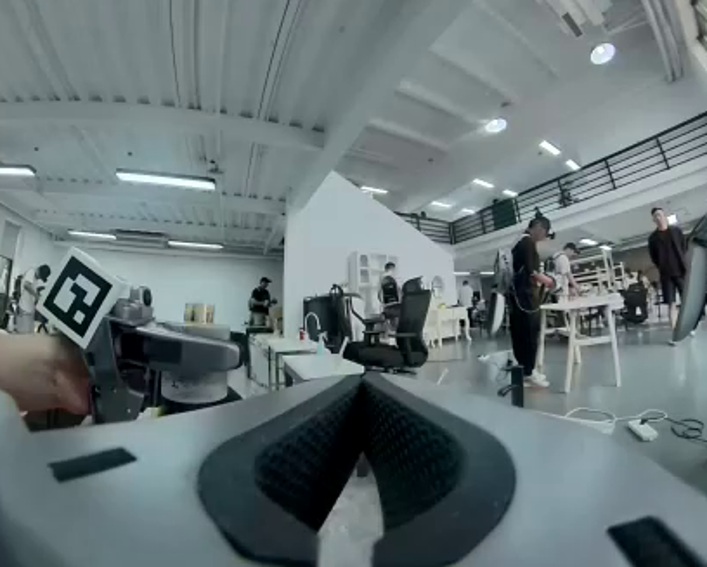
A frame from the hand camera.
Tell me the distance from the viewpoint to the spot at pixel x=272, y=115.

2.09 meters.

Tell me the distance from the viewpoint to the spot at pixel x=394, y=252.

5.40 meters.

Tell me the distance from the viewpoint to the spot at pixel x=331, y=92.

1.84 meters.

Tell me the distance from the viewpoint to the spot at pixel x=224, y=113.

1.96 meters.

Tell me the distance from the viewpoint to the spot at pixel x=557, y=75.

3.98 meters.

